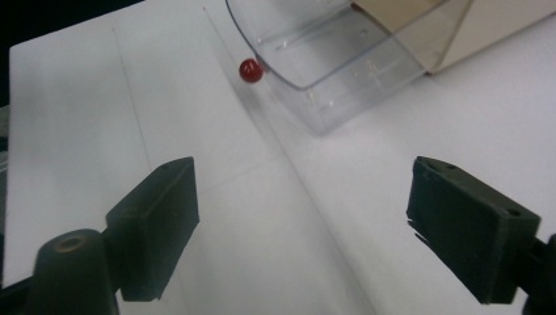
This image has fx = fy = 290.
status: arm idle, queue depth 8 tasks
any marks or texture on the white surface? Yes, it has long straight crease lines running across it.
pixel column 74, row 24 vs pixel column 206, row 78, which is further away pixel column 74, row 24
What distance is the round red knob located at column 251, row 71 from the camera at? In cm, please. 19.9
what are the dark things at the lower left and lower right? gripper fingers
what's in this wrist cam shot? Two dark gripper fingers over a creased white surface, with a small round red object next to a clear plastic container and a beige item behind it.
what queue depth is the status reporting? The queue depth is 8 tasks.
